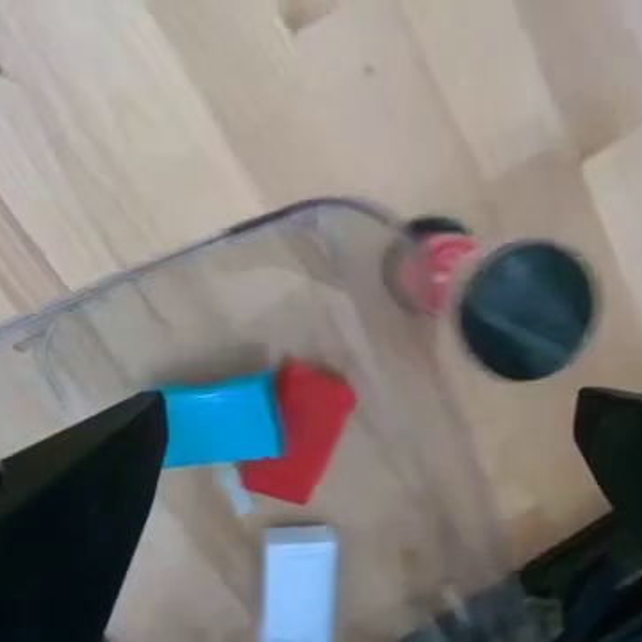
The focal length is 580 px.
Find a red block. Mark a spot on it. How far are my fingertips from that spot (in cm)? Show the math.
Where the fingertips would meet: pixel (380, 420), depth ≈ 10.9 cm
Red block: pixel (316, 395), depth ≈ 26.6 cm
Ahead = object depth − fingertip depth = 26.6 − 10.9 = 15.7 cm
Right of the fingertips ≈ -1.4 cm
Down from the fingertips ≈ 1.5 cm
Total distance = √(ahead² + right² + down²) = √(15.7² + (-1.4)² + 1.5²) = 15.8 cm
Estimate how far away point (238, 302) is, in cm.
26.8
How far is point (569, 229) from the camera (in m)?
0.286
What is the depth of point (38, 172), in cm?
24.3
